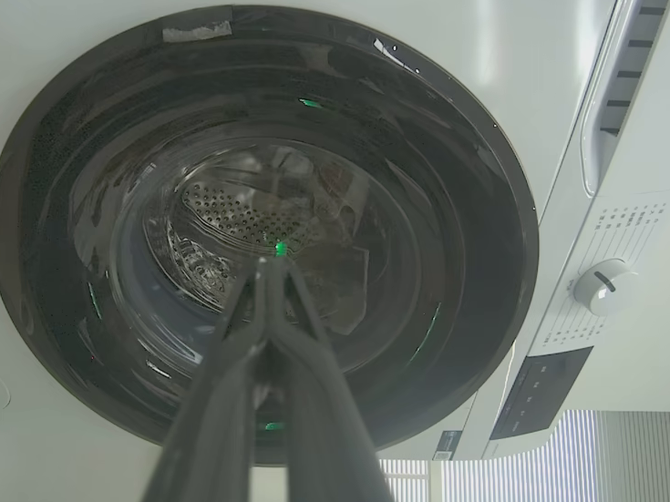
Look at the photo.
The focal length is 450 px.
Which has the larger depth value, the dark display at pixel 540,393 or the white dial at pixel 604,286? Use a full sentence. Out of the dark display at pixel 540,393 and the white dial at pixel 604,286, the one further from the camera is the dark display.
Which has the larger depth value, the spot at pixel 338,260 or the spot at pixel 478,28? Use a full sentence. Out of the spot at pixel 338,260 and the spot at pixel 478,28, the one further from the camera is the spot at pixel 338,260.
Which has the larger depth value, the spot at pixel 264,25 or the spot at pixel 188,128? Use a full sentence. Out of the spot at pixel 264,25 and the spot at pixel 188,128, the one further from the camera is the spot at pixel 188,128.
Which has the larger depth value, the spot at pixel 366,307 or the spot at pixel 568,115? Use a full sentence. Out of the spot at pixel 366,307 and the spot at pixel 568,115, the one further from the camera is the spot at pixel 366,307.
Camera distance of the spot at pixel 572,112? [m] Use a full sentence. From the viewpoint of this photo, the spot at pixel 572,112 is 0.382 m away.
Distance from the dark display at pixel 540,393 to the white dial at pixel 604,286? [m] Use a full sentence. The Euclidean distance from the white dial at pixel 604,286 to the dark display at pixel 540,393 measures 0.179 m.
